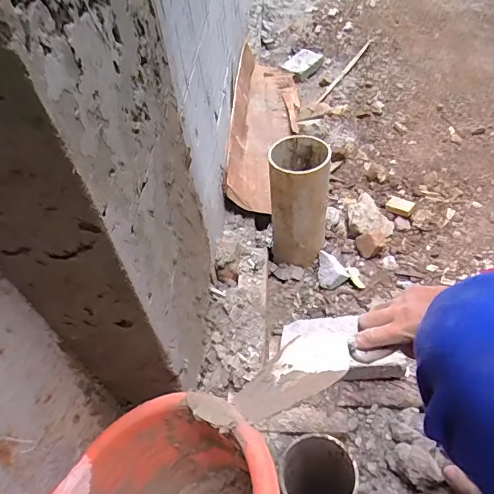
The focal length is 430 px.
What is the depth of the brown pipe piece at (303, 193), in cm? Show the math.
Edge pixels: (301, 135), (290, 264)
Actual size ≈ 26.9 cm
Size in the image = √((301 - 290)² + (264 - 135)²) = 129 px
Distance = focal length × actual size / size in the image = 430 × 26.9 / 129 = 89.7 cm
